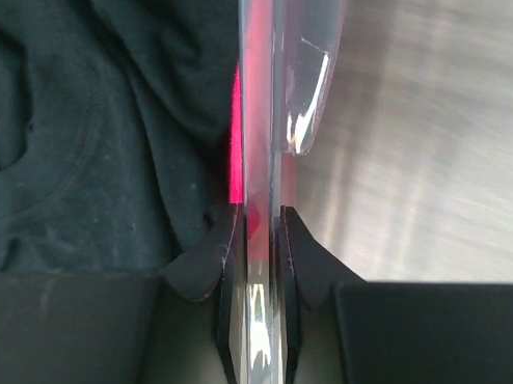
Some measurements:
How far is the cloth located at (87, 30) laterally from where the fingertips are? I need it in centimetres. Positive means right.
-8.9
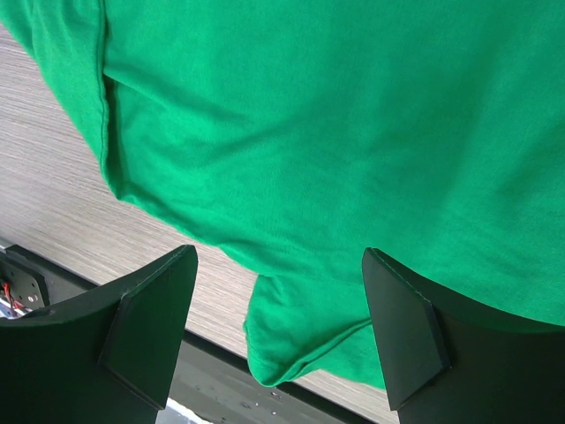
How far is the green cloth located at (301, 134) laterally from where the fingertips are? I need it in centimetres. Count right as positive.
+1.3
